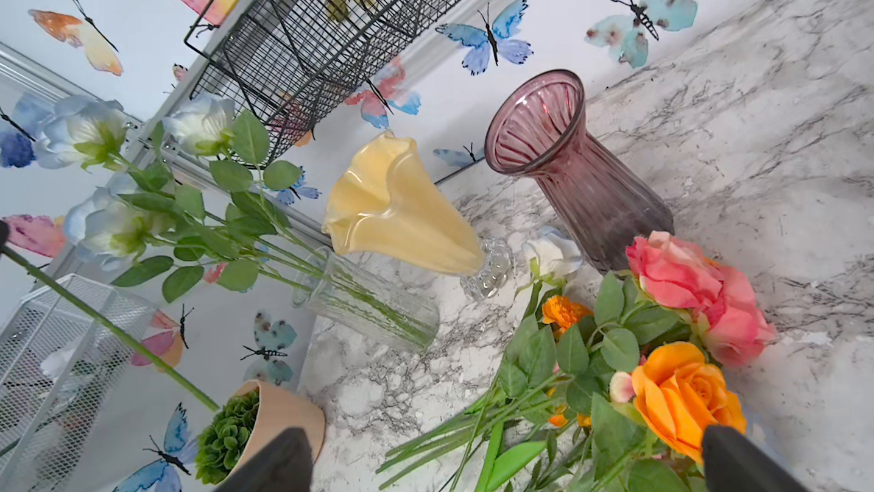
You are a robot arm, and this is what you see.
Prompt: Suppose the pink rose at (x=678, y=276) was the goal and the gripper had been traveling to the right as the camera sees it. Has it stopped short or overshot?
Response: Stopped short.

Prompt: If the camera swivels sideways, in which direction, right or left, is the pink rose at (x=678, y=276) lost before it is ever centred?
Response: Left.

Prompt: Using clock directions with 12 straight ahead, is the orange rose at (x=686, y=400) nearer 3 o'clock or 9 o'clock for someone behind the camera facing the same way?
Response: 3 o'clock.

